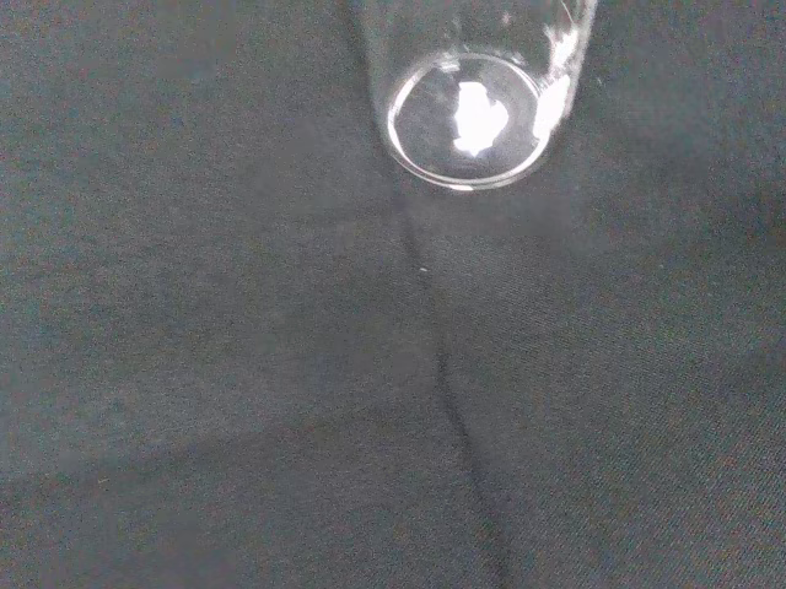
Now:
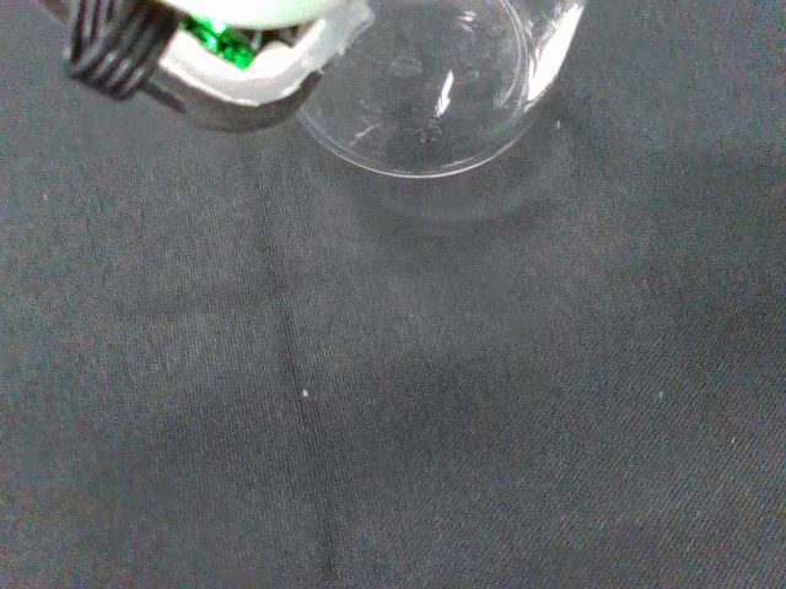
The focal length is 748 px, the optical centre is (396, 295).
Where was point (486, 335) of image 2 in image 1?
[543, 227]
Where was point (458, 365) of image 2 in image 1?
[523, 248]
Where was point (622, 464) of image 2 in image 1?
[635, 310]
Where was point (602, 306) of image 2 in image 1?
[626, 204]
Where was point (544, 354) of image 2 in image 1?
[584, 239]
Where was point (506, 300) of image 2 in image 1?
[557, 202]
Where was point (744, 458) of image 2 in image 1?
[721, 305]
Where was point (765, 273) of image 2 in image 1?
[749, 178]
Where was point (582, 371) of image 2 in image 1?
[610, 250]
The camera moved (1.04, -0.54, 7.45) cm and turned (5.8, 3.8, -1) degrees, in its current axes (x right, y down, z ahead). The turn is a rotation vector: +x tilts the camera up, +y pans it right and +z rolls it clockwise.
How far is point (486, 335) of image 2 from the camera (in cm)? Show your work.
Match in image 1: (543, 227)
Lens distortion: small
Corrected for the turn = (543, 227) rotated by (-5.8, -3.8, 1) degrees = (492, 305)
Shift in y = 305 - 335 = -30 px
Pixels from centre = 305 - 295 = 10 px
Depth = (focal length * move down - pixels from centre * move ahead) / shift = (748 * (-0.54) - 10 * 7.45) / (-30) = (-403.92 - 74.5) / (-30) = -478.42 / (-30) = 15.9 cm
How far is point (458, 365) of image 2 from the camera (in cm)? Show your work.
Match in image 1: (523, 248)
Lens distortion: small
Corrected for the turn = (523, 248) rotated by (-5.8, -3.8, 1) degrees = (472, 326)
Shift in y = 326 - 365 = -39 px
Pixels from centre = 326 - 295 = 31 px
Depth = (focal length * move down - pixels from centre * move ahead) / shift = (748 * (-0.54) - 31 * 7.45) / (-39) = (-403.92 - 230.95) / (-39) = -634.87 / (-39) = 16.3 cm
